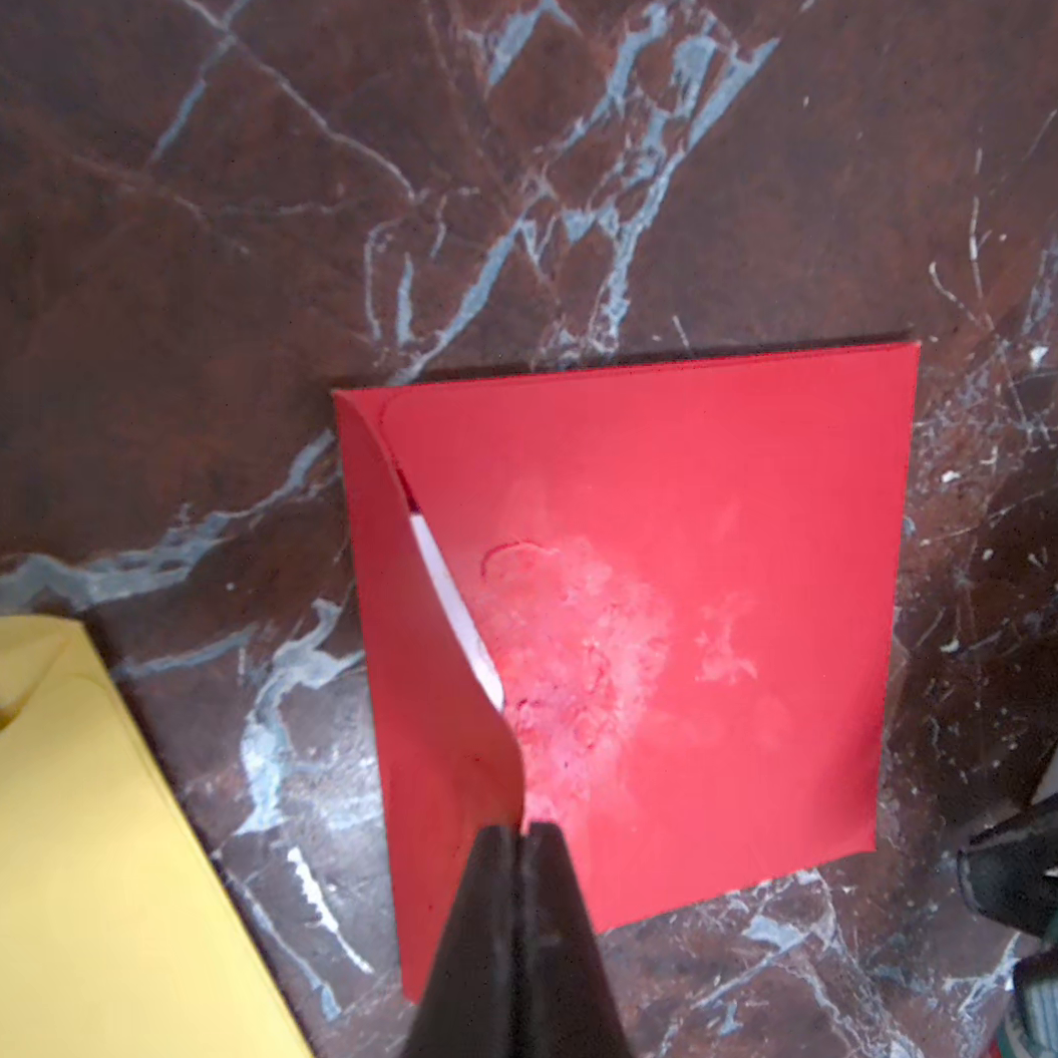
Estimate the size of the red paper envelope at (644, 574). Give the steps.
Physical span ≈ 10.8 cm
Edges: (626, 367), (673, 909)
Span in the image = √((673 − 626)² + (909 − 367)²) = 544 px
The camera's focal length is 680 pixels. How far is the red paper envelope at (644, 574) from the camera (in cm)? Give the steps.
Depth = focal length × physical span ÷ span in the image = 680 × 10.8 ÷ 544 = 13.5 cm
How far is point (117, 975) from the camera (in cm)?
11.7
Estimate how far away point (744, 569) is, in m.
0.131
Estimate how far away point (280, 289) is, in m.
0.103
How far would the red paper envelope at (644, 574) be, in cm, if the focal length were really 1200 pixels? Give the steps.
Depth = focal length × physical span ÷ span in the image = 1200 × 10.8 ÷ 544 = 23.8 cm
